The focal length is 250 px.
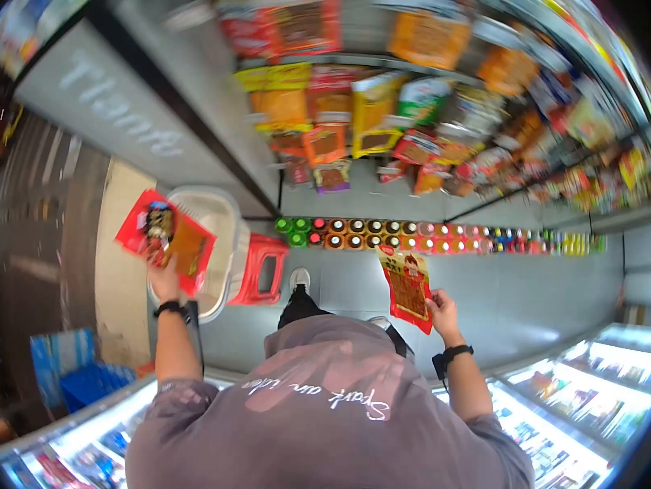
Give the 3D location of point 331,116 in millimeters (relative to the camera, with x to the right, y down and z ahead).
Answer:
(16, -267, 474)

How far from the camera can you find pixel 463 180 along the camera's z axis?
3.980ft

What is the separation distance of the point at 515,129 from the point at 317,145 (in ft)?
2.57

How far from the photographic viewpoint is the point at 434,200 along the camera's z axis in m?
1.26

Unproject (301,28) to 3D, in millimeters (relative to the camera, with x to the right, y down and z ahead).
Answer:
(-41, -452, 378)

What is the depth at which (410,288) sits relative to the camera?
0.64 meters

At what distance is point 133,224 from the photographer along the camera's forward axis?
1.490 ft

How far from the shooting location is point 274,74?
0.58 meters

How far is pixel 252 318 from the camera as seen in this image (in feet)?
5.04

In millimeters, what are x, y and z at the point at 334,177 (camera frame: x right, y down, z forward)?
(46, -337, 1224)

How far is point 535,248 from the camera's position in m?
1.29

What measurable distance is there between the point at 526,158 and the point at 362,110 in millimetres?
773

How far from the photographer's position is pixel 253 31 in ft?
1.27

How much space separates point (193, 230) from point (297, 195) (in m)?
0.74

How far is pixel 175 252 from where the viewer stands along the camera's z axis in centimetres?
53.8

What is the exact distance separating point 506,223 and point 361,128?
115.1 centimetres

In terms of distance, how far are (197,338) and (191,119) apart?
1.489 feet
